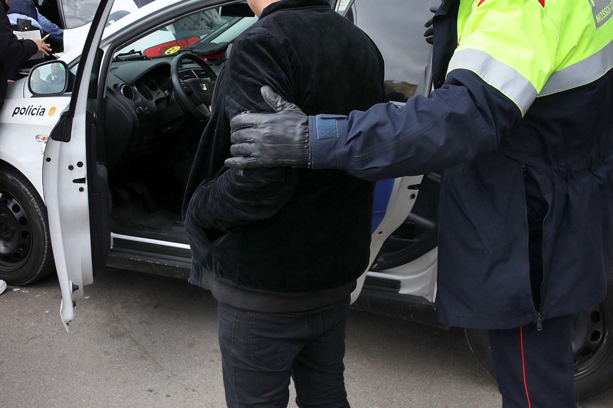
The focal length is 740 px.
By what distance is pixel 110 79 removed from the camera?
406 centimetres

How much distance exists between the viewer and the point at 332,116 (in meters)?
1.55

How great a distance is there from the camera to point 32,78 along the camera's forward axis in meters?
3.57

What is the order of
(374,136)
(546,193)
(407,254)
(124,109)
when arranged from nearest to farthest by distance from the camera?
(374,136), (546,193), (407,254), (124,109)

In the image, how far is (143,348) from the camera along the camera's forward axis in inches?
136

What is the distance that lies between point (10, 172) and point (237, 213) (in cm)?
261

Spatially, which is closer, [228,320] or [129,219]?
[228,320]

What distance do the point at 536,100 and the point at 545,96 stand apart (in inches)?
0.9

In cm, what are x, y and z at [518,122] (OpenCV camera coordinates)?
(50, -19, 179)

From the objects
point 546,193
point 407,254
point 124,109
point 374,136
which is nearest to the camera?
point 374,136

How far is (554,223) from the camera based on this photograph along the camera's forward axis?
185 centimetres

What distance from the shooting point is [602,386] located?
2.92 m

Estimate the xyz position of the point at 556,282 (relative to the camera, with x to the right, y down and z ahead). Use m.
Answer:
(0.63, 0.20, 1.91)

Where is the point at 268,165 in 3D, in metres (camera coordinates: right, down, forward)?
(-0.08, -0.08, 1.53)

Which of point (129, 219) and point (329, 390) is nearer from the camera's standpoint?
point (329, 390)

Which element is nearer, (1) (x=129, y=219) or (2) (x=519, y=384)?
(2) (x=519, y=384)

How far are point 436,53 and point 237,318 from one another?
856mm

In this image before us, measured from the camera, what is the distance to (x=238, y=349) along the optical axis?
6.06 ft

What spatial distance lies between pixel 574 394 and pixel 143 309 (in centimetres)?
227

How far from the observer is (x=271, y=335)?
1.83m

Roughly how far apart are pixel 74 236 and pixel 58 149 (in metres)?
0.33

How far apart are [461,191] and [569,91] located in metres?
0.35

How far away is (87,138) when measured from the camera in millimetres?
2715
